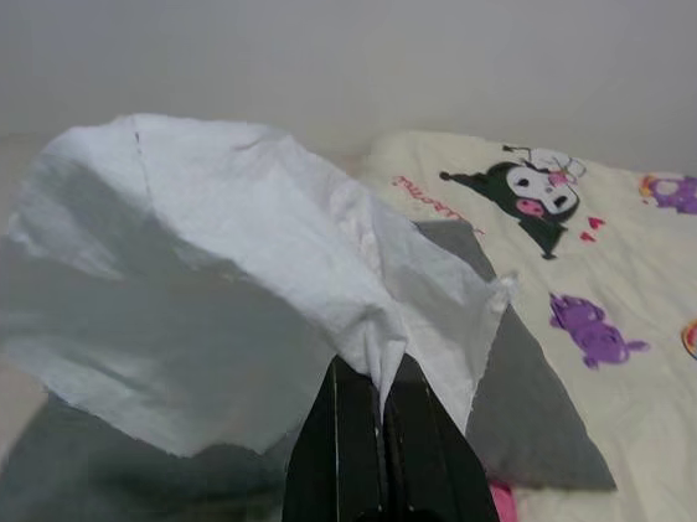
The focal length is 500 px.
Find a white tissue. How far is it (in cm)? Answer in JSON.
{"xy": [192, 263], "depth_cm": 10.0}
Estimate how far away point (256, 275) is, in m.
0.10
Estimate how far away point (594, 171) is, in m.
0.82
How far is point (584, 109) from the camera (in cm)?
86.4
